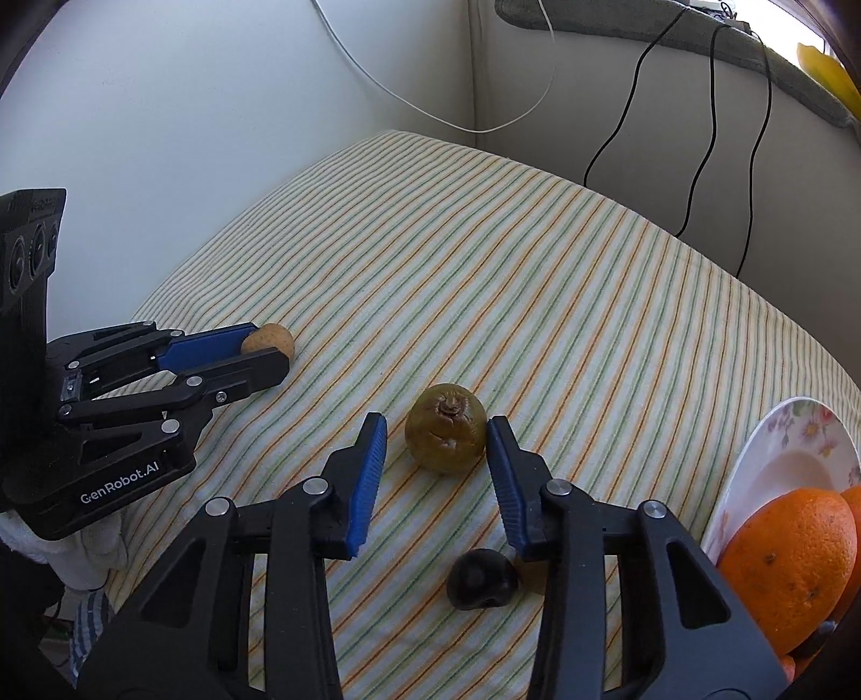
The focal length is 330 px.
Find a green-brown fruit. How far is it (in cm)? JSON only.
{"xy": [446, 424], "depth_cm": 11.2}
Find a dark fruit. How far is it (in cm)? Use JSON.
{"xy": [482, 579], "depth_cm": 8.5}
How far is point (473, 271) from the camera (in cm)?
18.1
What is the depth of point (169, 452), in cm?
7.5
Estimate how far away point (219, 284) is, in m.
0.20
